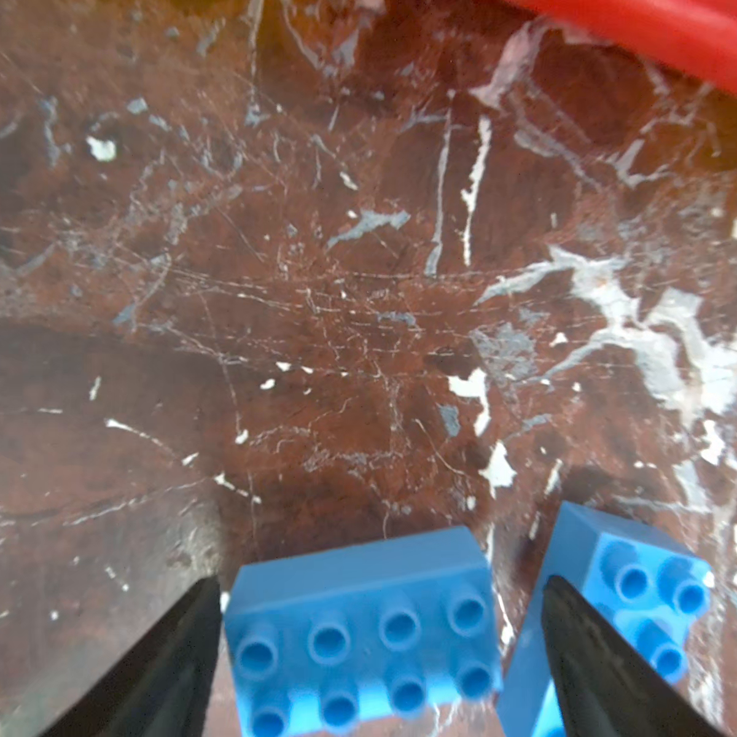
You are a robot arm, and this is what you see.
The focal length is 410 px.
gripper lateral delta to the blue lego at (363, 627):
left 0.3 cm
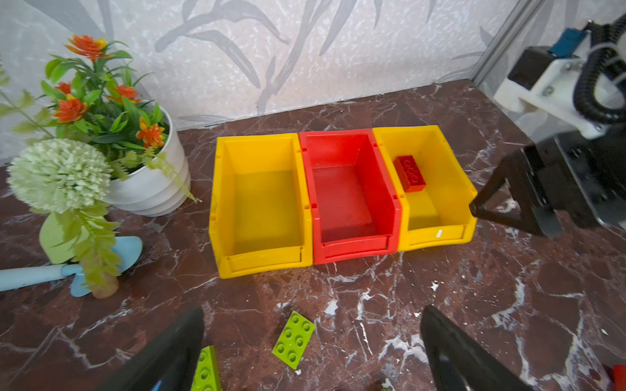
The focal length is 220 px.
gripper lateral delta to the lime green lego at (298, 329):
left 1.4 cm
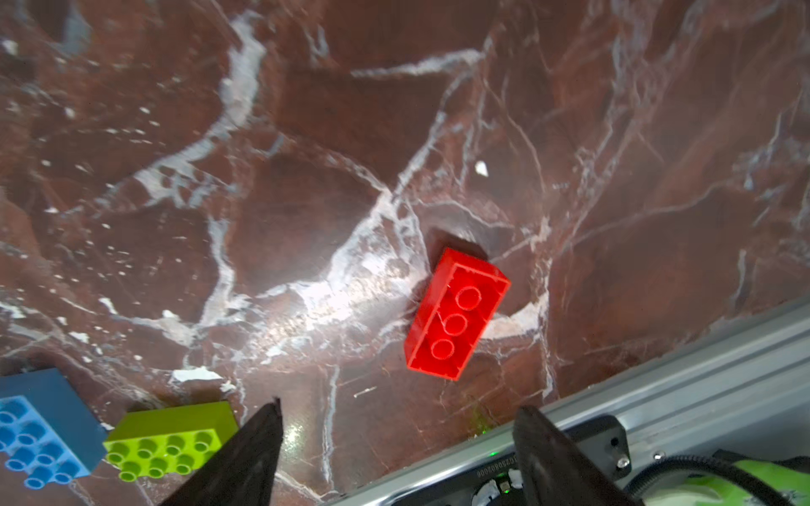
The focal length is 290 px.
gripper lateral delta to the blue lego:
left 18.9 cm
